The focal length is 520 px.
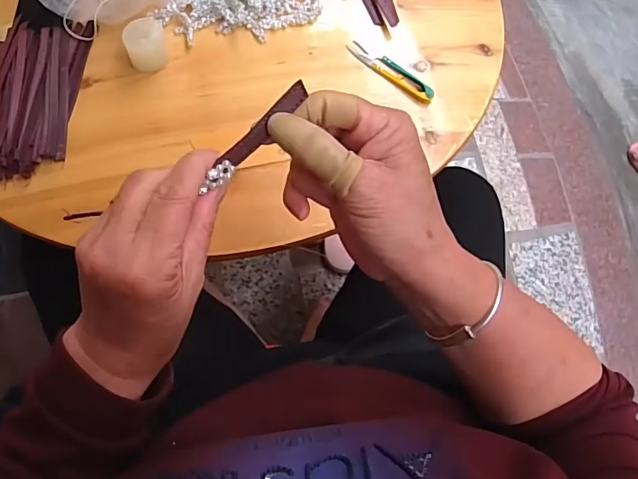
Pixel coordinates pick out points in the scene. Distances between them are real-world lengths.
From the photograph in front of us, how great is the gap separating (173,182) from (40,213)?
277mm

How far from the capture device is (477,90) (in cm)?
53.7

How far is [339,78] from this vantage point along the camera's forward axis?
1.698 ft

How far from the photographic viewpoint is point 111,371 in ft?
0.809

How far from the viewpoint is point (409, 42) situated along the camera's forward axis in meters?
0.546

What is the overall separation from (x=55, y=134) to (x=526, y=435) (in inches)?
18.73

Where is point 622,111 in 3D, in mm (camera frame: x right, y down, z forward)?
(948, -407, 1360)

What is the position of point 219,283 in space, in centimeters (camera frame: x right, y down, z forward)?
(-18.6, 8.1, 95.6)

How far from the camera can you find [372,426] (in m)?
0.277

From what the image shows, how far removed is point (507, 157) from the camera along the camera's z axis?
112.9 cm

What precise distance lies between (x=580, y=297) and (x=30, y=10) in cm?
114.5

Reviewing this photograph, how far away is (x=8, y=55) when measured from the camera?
46.8 cm

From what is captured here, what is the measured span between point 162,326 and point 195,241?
0.046 m

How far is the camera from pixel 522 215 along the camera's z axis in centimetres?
108.8

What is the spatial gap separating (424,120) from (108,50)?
1.110ft

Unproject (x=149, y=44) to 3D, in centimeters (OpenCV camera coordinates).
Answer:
(-15.9, -19.7, 46.7)

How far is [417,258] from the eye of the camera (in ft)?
0.842
